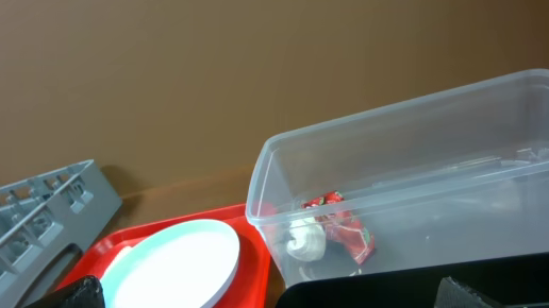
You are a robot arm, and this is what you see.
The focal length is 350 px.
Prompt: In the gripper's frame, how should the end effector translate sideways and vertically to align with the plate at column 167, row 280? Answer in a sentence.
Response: The sideways and vertical offset from the gripper's axis to the plate at column 167, row 280 is 12.3 centimeters to the left and 22.5 centimeters down.

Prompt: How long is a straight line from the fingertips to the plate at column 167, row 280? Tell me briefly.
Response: Straight-line range from the fingertips to the plate: 35.5 centimeters.

